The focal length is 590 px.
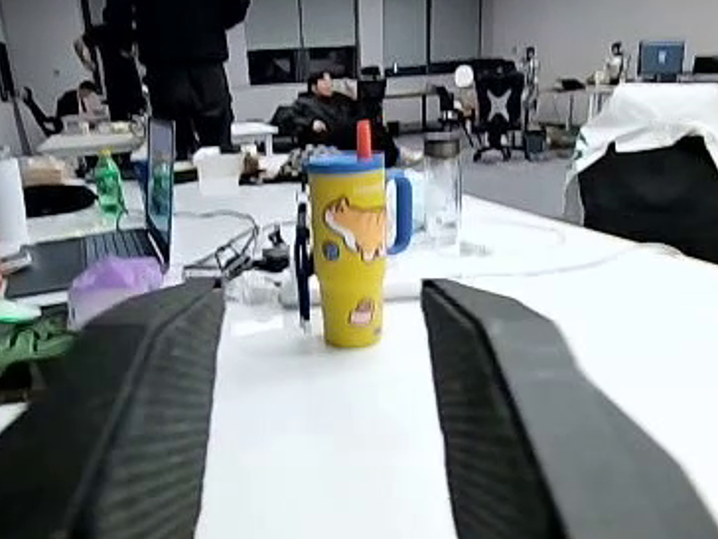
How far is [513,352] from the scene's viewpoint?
0.072 m

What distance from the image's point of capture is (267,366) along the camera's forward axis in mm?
622

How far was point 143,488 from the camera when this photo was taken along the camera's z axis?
6.3 centimetres

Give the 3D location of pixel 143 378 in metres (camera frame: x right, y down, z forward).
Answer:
(-0.024, 0.012, 0.065)

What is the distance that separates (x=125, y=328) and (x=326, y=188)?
536 mm

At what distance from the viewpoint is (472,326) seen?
0.079 m

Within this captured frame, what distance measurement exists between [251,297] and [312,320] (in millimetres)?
121

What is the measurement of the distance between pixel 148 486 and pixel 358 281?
0.566m

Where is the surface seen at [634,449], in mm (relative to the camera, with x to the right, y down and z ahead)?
(28, 18, 63)

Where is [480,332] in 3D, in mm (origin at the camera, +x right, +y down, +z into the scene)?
(15, 8, 77)

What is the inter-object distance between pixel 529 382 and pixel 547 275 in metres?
0.827

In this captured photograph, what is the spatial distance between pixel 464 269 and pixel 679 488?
2.774 feet

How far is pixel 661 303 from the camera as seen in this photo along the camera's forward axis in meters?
0.748

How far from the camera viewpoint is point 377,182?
24.02 inches

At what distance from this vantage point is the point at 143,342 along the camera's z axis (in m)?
0.070

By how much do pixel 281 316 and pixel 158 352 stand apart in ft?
2.247

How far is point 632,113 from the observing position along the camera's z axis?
5.868 feet

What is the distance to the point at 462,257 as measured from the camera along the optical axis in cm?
95.0
